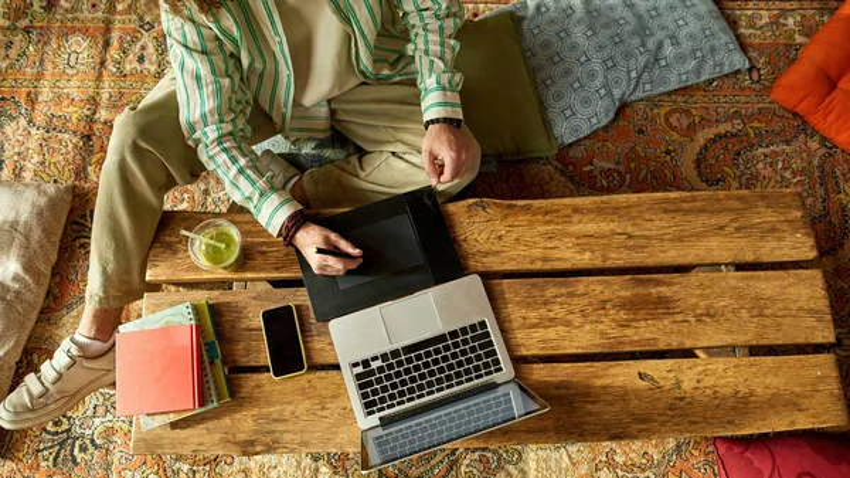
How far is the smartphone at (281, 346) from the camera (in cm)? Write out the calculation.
Edges: (275, 306), (290, 377)
Physical size across the line of sight ≈ 13.0 cm
Size in pixels = √((290 - 275)² + (377 - 306)²) = 73 px
Focal length ≈ 580 px
Distance = focal length × physical size / size in pixels = 580 × 13.0 / 73 = 103.3 cm
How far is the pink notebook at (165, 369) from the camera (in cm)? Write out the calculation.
Edges: (160, 327), (160, 414)
Physical size across the line of sight ≈ 15.1 cm
Size in pixels = 414 - 327 = 87 px
Distance = focal length × physical size / size in pixels = 580 × 15.1 / 87 = 100.7 cm
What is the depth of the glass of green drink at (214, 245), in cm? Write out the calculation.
Edges: (187, 244), (242, 244)
Physical size across the line of sight ≈ 10.3 cm
Size in pixels = 242 - 187 = 55 px
Distance = focal length × physical size / size in pixels = 580 × 10.3 / 55 = 108.6 cm
